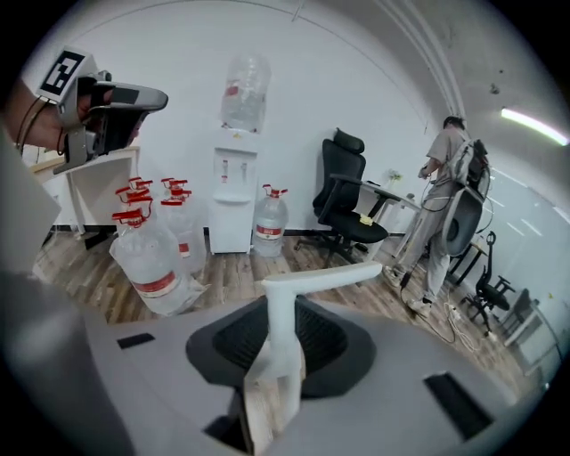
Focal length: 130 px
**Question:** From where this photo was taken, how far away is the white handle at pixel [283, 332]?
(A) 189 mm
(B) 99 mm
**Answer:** B

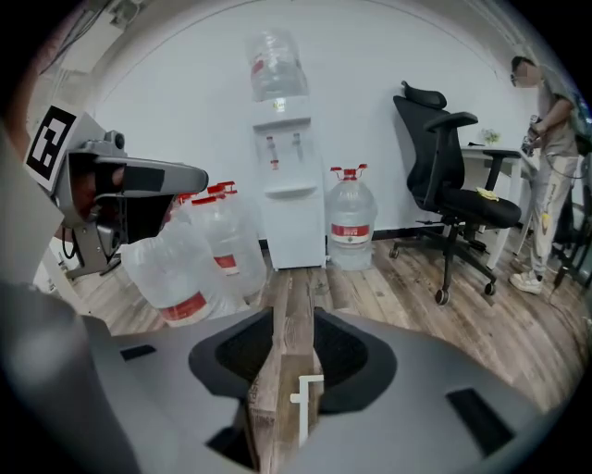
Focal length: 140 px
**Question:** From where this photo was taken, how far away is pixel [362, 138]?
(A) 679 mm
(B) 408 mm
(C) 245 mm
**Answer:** A

